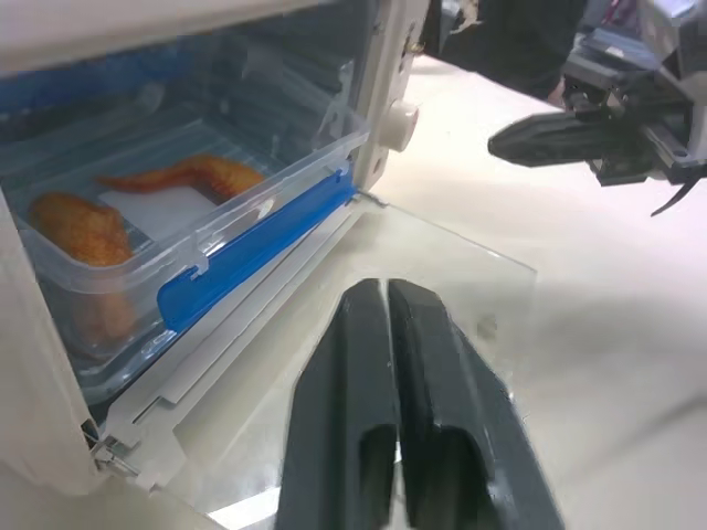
The depth at pixel (x=355, y=311) is 77 mm.
Between pixel (x=281, y=273) and pixel (x=355, y=311), the distance is 194 mm.
The vector from pixel (x=408, y=38) to pixel (x=350, y=299) has a length of 244 mm.
